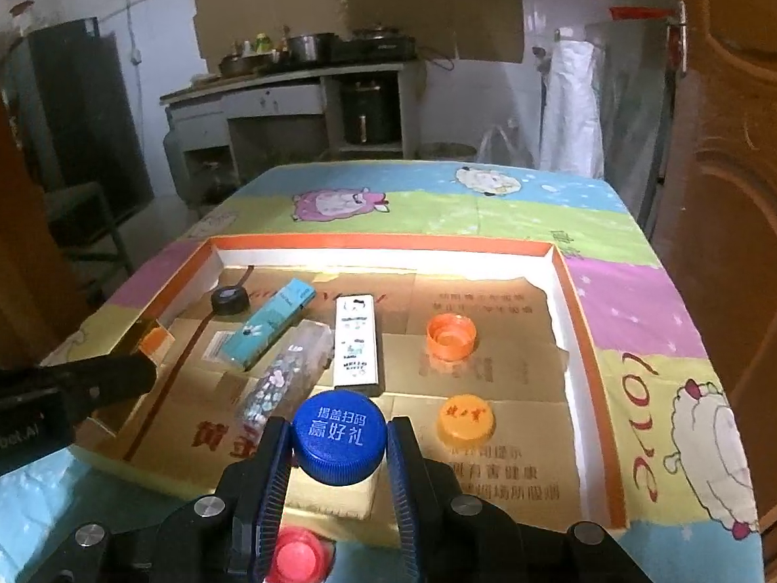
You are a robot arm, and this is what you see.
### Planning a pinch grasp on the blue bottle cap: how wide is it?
27 mm

